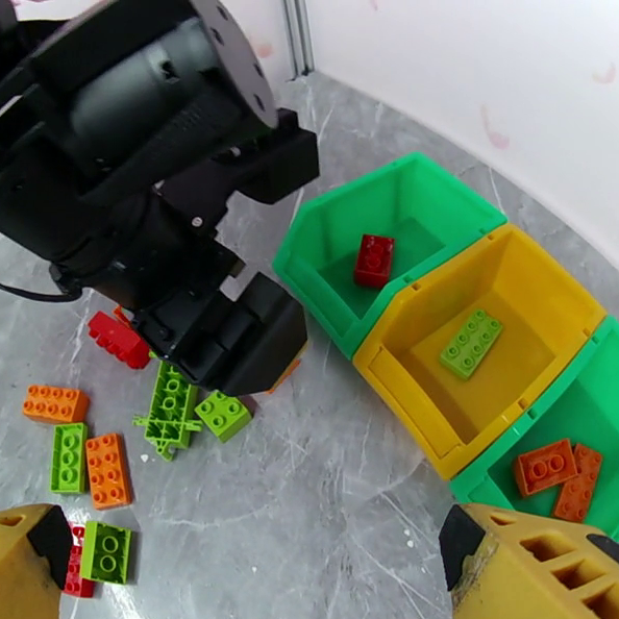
**If the gripper's fingertips can travel only 10 cm, is the yellow bin seen at (543, 280) within reach? Return JSON.**
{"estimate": false}

**Which way — left or right — should the gripper slide to line up with the lime brick seen at (469, 343)? Return JSON.**
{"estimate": "right"}

**Would 60 cm of travel straight ahead put the fingertips further forward than the lime brick seen at (469, 343)? Return JSON.**
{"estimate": true}

